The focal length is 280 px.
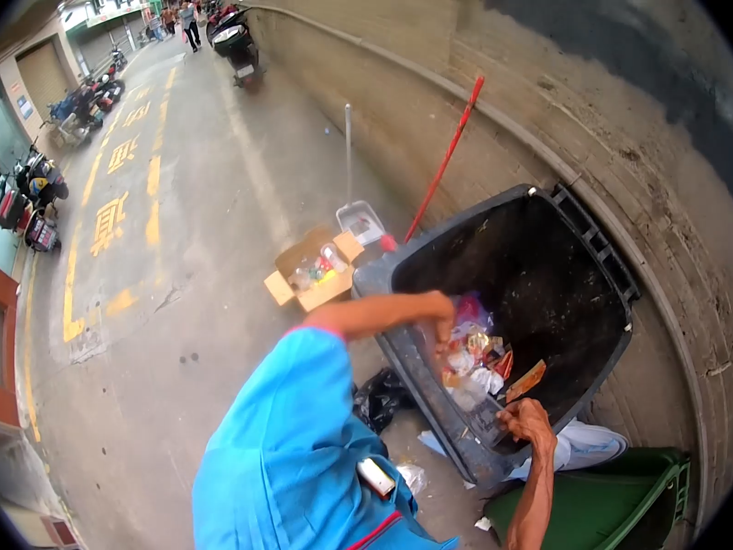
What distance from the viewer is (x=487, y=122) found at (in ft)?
2.857

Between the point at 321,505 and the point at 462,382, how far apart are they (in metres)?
0.997

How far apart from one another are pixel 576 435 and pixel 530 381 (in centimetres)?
28.1

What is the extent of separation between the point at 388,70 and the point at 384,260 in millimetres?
1230

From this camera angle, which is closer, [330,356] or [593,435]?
[330,356]

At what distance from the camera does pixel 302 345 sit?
28.4cm

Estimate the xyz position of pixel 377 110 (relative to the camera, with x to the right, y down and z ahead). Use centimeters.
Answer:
(7.6, -100.9, 152.8)

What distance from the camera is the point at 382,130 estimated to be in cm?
161.5

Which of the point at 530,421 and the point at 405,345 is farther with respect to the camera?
the point at 405,345

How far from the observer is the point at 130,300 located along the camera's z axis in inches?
57.01

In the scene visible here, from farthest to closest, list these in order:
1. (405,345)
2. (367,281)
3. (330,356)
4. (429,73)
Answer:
(429,73) > (367,281) > (405,345) > (330,356)

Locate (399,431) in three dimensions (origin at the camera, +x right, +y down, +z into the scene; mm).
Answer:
(167, 776, 1243)

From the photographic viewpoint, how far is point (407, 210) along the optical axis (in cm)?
169.3

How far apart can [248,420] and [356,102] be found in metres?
2.019

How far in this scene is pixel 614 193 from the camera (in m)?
0.521

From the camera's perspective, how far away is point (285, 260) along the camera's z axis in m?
1.432

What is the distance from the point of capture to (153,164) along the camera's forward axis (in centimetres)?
204.0

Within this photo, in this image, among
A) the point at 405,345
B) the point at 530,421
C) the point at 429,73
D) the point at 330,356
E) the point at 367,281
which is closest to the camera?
the point at 330,356

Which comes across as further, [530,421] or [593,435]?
[593,435]

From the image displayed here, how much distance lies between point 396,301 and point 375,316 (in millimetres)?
48

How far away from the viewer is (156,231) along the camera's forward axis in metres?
1.691

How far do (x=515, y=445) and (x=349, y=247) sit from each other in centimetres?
117.7

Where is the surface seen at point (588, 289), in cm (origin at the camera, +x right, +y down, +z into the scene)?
(66.4, 4.7, 65.0)
